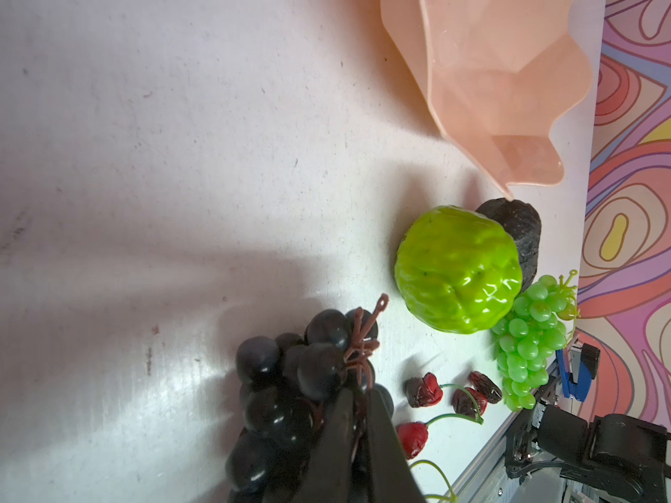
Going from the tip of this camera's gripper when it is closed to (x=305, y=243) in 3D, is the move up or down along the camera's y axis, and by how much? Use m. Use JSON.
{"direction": "up", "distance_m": 0.053}

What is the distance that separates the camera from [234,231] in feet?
0.408

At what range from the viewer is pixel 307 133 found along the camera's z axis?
0.451 feet

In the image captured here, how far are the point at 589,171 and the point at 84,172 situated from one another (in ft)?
2.397

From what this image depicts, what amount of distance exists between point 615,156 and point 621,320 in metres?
0.323

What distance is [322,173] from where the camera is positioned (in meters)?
0.146

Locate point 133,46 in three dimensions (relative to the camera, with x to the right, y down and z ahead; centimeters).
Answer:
(-6.6, -6.3, 9.8)

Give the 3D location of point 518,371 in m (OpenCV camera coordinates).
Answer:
(0.191, 0.116, 0.280)

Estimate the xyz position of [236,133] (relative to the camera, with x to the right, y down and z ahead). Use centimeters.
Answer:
(-4.0, -4.5, 11.9)

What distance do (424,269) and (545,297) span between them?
197 mm

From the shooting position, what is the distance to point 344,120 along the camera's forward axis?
0.150 meters

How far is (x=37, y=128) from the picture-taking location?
8.8 cm

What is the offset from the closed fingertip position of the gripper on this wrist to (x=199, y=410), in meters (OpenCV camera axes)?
(-0.065, 0.014, 0.032)

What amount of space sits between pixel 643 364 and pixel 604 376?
0.077 metres

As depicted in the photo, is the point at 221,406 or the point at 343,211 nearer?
the point at 221,406

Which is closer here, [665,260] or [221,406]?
[221,406]

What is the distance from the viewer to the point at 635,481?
0.989ft

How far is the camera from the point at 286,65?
0.127m

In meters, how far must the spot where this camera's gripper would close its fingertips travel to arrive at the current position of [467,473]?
0.314

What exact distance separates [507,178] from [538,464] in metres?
0.420

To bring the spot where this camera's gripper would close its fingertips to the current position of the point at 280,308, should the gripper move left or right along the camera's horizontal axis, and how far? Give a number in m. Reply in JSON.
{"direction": "left", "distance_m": 0.034}

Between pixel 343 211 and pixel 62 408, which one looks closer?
pixel 62 408

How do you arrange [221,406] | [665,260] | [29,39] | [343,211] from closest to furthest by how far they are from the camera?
[29,39]
[221,406]
[343,211]
[665,260]

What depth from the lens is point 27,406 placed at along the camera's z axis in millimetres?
96

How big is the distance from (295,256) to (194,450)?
0.291ft

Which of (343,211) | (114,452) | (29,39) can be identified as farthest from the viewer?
(343,211)

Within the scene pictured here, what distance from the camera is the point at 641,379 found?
1.753 ft
